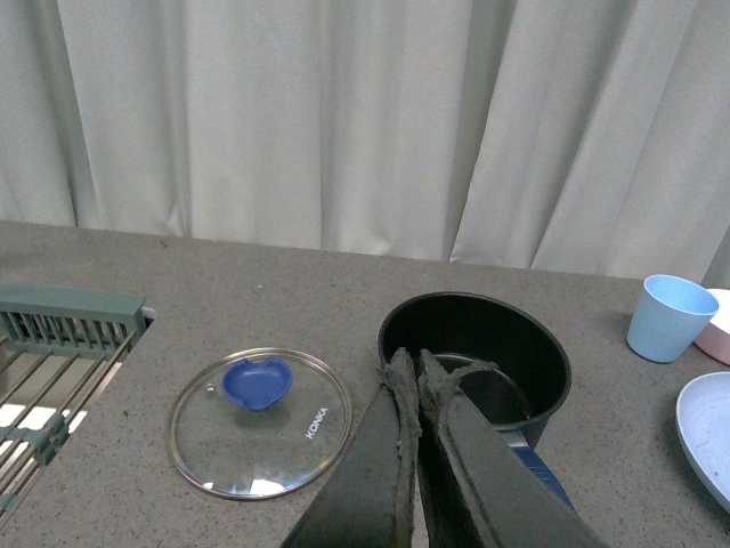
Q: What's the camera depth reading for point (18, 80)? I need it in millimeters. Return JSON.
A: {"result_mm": 599}
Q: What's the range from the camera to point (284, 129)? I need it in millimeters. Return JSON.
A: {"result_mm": 606}
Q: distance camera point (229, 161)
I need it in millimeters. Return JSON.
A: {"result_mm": 647}
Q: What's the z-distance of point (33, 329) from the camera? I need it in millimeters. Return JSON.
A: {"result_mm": 598}
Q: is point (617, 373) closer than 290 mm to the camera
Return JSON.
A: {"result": false}
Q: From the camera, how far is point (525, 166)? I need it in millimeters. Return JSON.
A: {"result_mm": 611}
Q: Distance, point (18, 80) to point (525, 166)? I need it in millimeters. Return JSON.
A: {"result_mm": 684}
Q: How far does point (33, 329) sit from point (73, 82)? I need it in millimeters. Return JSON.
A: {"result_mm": 337}
